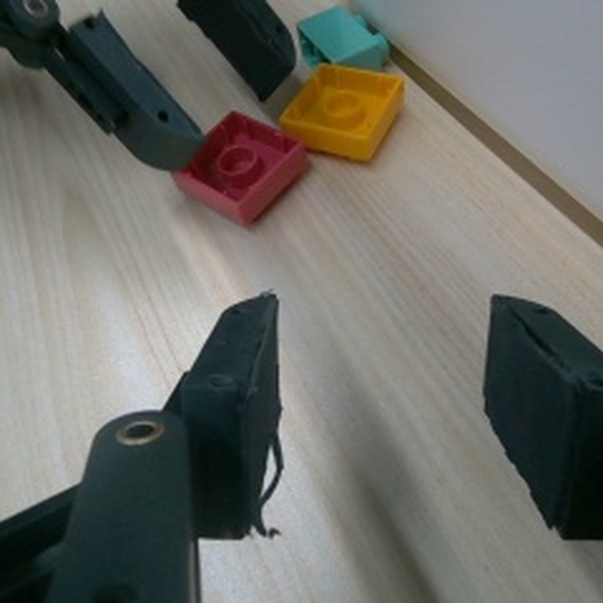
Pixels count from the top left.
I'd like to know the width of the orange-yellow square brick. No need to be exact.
34 millimetres.
